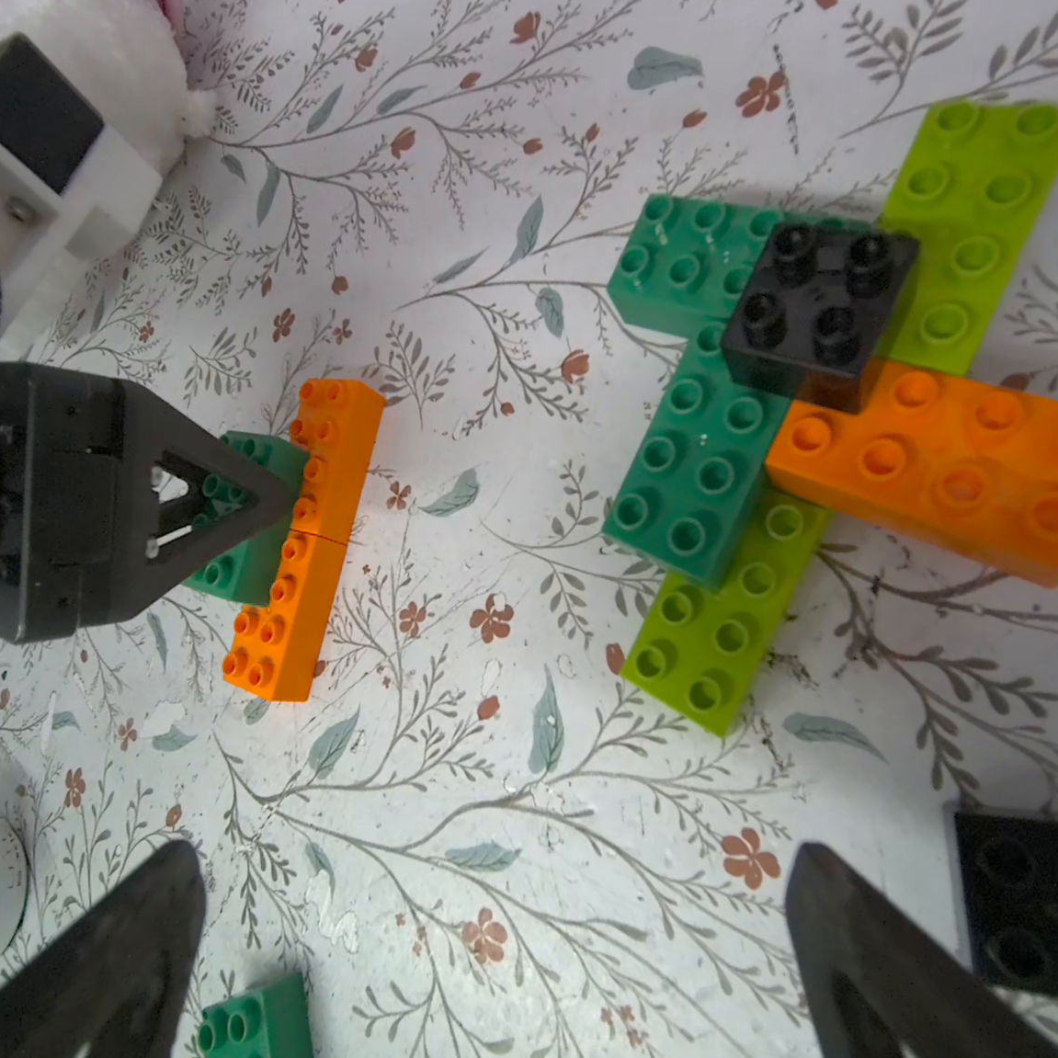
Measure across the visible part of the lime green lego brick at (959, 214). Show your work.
Real span ≈ 6.3 cm
Endpoints: (894, 358), (1009, 107)
Span in pixels = √((1009 − 894)² + (358 − 107)²) = 276 px
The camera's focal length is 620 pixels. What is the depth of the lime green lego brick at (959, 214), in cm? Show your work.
Depth = focal length × real span ÷ span in pixels = 620 × 6.3 ÷ 276 = 14.2 cm
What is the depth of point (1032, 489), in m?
0.128
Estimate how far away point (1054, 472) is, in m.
0.127
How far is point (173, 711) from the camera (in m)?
0.300
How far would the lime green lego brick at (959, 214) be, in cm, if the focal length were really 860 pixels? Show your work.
Depth = focal length × real span ÷ span in pixels = 860 × 6.3 ÷ 276 = 19.6 cm
